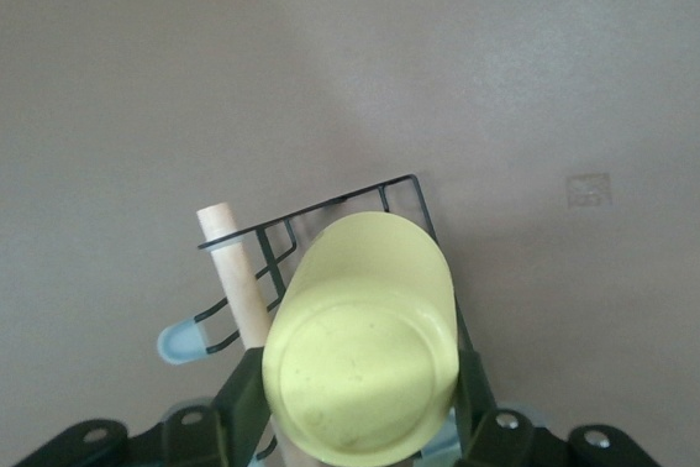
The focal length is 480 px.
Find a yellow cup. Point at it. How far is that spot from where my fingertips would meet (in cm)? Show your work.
Where the fingertips would meet: at (366, 373), depth ≈ 16.4 cm
Yellow cup: at (361, 363), depth ≈ 13.2 cm
Forward = object depth − fingertip depth = 13.2 − 16.4 = -3.2 cm
Right of the fingertips ≈ 0.1 cm
Down from the fingertips ≈ -1.4 cm
Straight-line distance = √(forward² + right² + down²) = √((-3.2)² + 0.1² + (-1.4)²) = 3.5 cm
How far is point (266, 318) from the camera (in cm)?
19.7
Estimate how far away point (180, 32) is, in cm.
37.5
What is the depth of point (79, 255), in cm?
40.9
